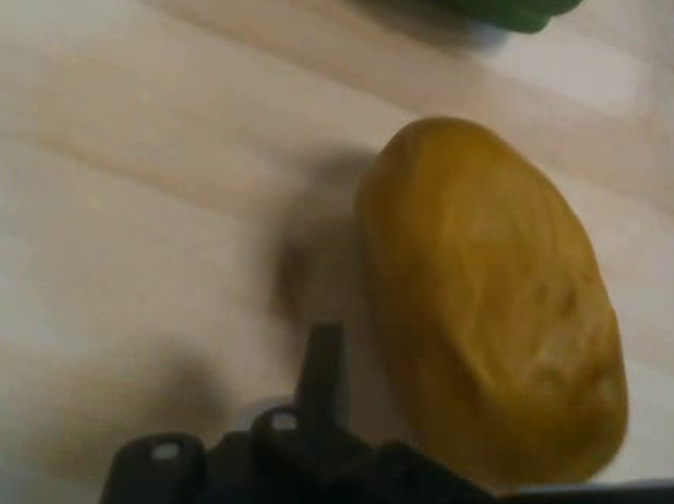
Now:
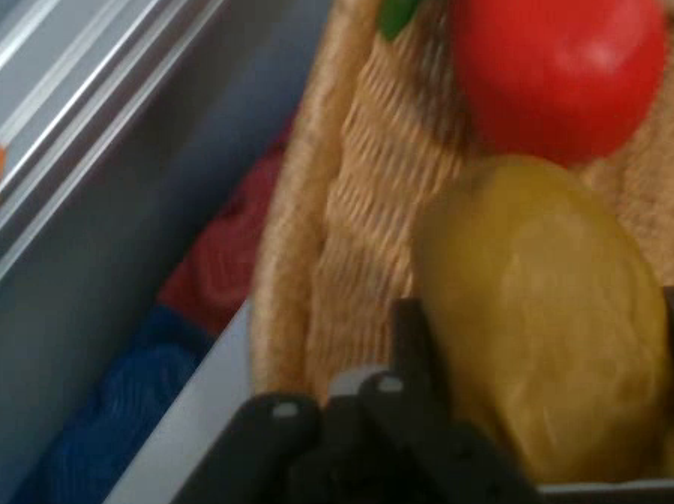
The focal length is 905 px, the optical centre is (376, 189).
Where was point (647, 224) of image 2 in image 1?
out of view
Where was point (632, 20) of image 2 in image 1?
out of view
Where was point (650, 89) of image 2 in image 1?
out of view
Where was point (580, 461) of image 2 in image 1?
moved
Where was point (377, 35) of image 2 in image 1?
out of view
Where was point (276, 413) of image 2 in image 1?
on the gripper
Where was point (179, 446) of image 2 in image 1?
out of view
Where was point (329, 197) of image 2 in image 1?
out of view
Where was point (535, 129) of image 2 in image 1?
out of view
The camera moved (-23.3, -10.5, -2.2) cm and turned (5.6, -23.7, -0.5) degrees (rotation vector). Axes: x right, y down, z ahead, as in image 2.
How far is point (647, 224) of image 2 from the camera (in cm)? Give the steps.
Same point in image 1: out of view, so can't triangulate
Depth by eye ~ 31.1 cm
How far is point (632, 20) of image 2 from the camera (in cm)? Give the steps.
Same point in image 1: out of view, so can't triangulate
Depth by eye ~ 28.3 cm
